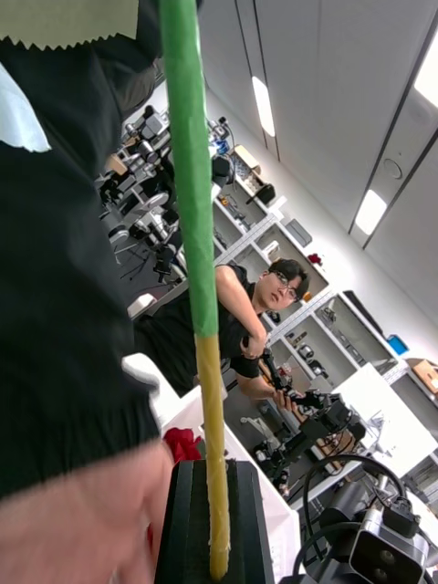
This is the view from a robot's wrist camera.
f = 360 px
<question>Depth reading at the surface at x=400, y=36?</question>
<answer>About 2.3m from the camera.</answer>
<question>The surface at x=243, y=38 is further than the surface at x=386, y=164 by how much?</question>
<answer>Estimated 0.6m.</answer>
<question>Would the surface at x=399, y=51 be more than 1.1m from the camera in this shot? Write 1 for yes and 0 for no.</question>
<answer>1</answer>
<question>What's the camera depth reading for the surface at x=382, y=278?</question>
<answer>Roughly 5.3m from the viewpoint.</answer>
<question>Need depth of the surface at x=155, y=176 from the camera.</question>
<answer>About 2.1m.</answer>
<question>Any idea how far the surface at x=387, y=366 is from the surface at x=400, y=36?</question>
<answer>4.1m or so.</answer>
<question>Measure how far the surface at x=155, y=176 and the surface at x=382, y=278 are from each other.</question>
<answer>~4.3m</answer>
